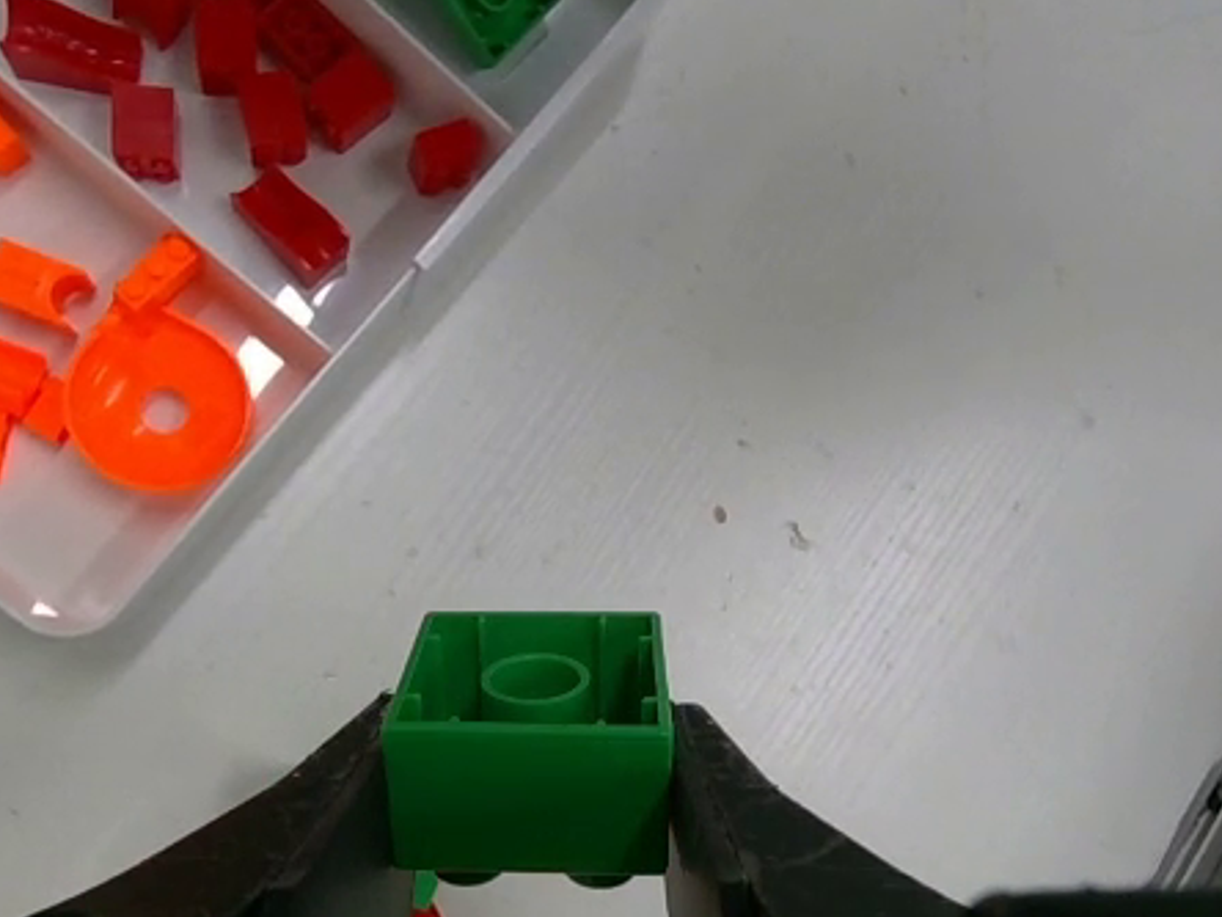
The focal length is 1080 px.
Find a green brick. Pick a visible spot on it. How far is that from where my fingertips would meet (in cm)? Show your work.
Where the fingertips would meet: pixel (535, 722), depth ≈ 14.9 cm
Green brick: pixel (529, 720), depth ≈ 13.0 cm
Forward = object depth - fingertip depth = 13.0 - 14.9 = -1.9 cm
Right of the fingertips ≈ 0.0 cm
Down from the fingertips ≈ -0.2 cm
Straight-line distance = sqrt(forward^2 + right^2 + down^2) = sqrt((-1.9)^2 + 0.0^2 + (-0.2)^2) = 1.9 cm
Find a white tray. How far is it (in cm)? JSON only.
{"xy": [59, 546], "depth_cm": 29.5}
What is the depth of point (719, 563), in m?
0.346
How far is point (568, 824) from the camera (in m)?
0.125
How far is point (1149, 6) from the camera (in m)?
0.390
